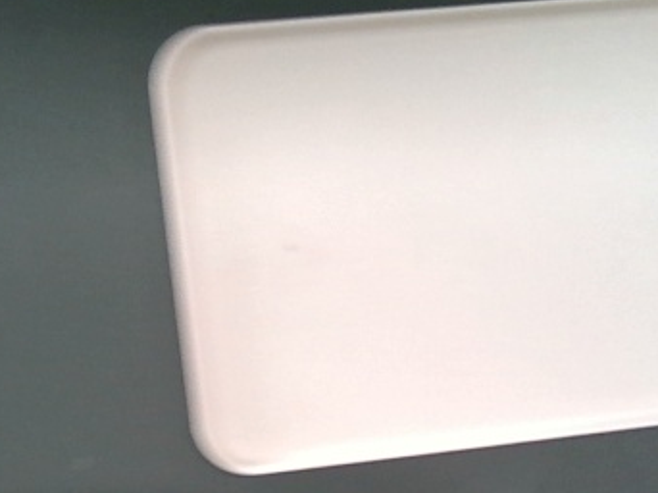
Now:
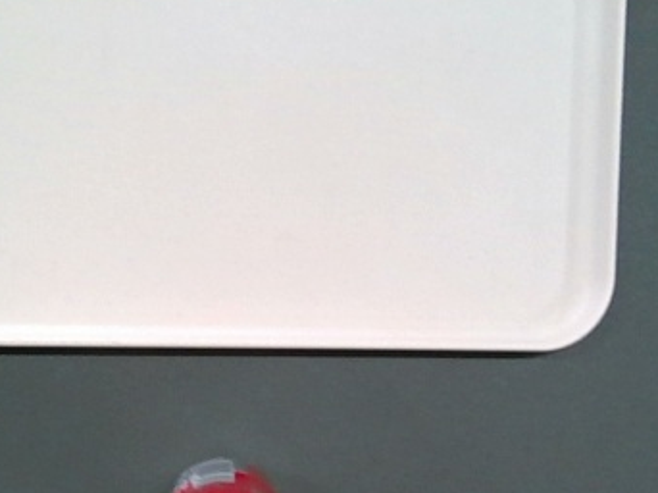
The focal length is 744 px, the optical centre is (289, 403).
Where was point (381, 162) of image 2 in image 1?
[607, 300]
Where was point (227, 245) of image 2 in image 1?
[508, 372]
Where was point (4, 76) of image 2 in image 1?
[353, 279]
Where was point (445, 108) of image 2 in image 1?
[649, 256]
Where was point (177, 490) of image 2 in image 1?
out of view
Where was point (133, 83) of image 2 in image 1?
[437, 272]
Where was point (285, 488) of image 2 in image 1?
out of view
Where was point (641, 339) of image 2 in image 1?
out of view
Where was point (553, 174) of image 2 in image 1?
out of view
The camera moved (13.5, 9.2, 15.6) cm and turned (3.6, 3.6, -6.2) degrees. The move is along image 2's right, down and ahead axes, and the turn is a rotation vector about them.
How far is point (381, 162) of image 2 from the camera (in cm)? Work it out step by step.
Same point in image 1: (607, 300)
Lens distortion: small
Corrected for the turn = (607, 300) rotated by (-3.6, -3.6, 6.2) degrees = (558, 380)
Disparity in y = 380 − 162 = 218 px
Pixels from centre = 380 − 403 = -23 px
Depth = (focal length × move down − pixels from centre × move ahead) ÷ disparity = (744 × 9.2 − (-23) × 15.6) ÷ 218 = (6844.8 − (-358.8)) ÷ 218 = 7203.6 ÷ 218 = 33.0 cm
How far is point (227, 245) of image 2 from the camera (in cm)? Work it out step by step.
Same point in image 1: (508, 372)
Lens distortion: small
Corrected for the turn = (508, 372) rotated by (-3.6, -3.6, 6.2) degrees = (458, 440)
Disparity in x = 458 − 227 = 231 px
Pixels from centre = 458 − 289 = 169 px
Depth = (focal length × move right − pixels from centre × move ahead) ÷ disparity = (744 × 13.5 − 169 × 15.6) ÷ 231 = (10044 − 2636.4) ÷ 231 = 7407.6 ÷ 231 = 32.1 cm
